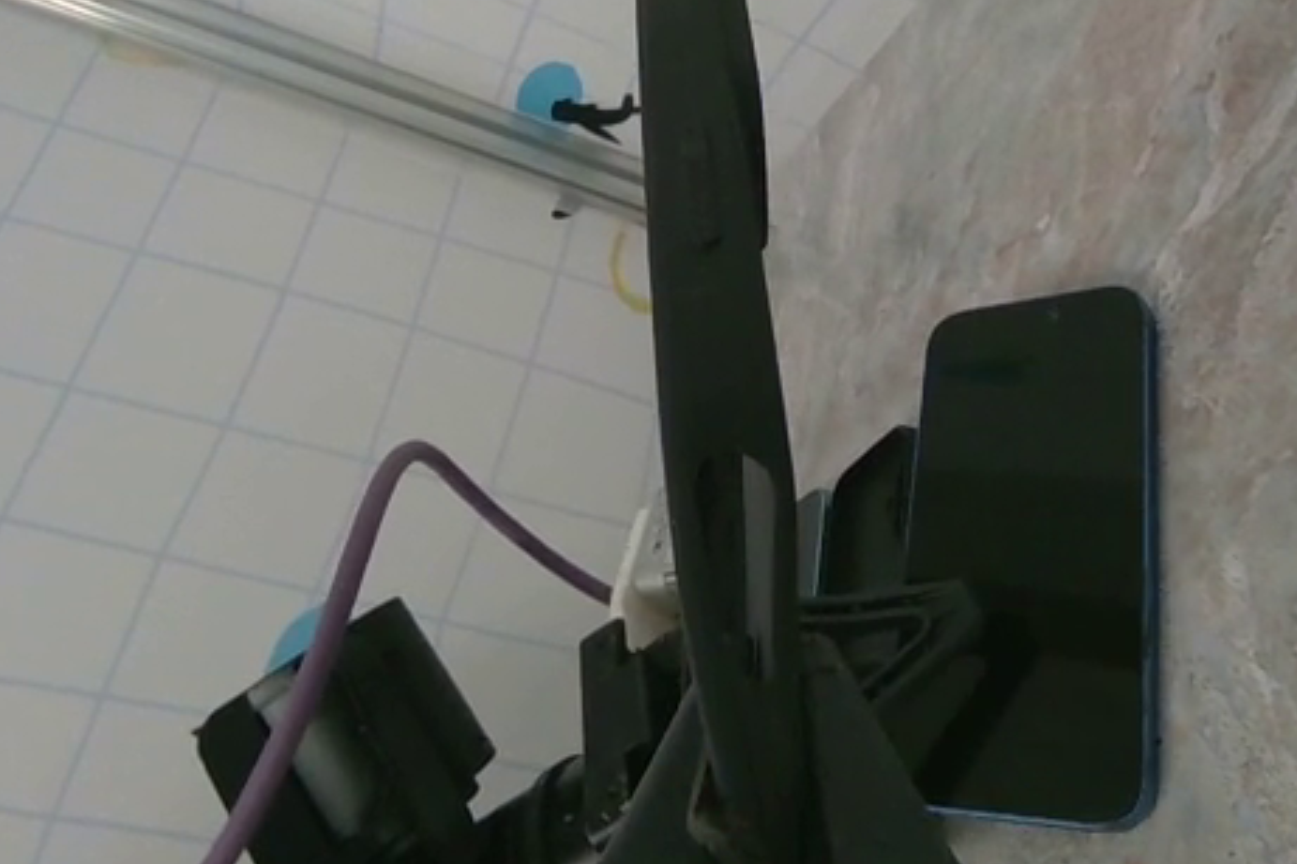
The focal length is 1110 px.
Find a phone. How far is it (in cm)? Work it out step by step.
Pixel: (1033, 468)
Edges: (1029, 303), (1034, 821)
Span in pixels = sqrt((1034 - 1029)^2 + (821 - 303)^2) = 518 px
Physical span ≈ 15.6 cm
Distance = focal length * physical span / span in pixels = 1110 * 15.6 / 518 = 33.4 cm
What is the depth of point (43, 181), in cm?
67.0
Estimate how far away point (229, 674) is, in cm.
61.1
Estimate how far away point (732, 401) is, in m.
0.086
